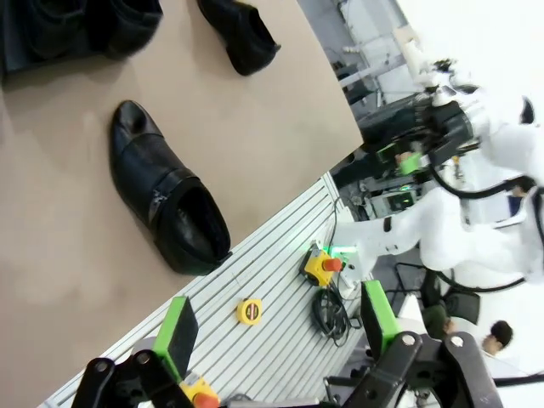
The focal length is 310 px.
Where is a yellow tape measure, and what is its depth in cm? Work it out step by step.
Location: (248, 312)
Endpoints: (248, 298), (248, 325)
Apparent size = 325 - 298 = 27 px
Actual size ≈ 6.1 cm
Depth = focal length * actual size / apparent size = 310 * 6.1 / 27 = 70.0 cm
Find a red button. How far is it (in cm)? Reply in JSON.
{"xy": [336, 264], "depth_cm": 80.5}
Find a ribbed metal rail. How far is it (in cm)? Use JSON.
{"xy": [280, 280], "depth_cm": 79.1}
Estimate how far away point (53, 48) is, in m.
0.253
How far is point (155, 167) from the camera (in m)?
0.372
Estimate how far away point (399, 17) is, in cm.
307.6
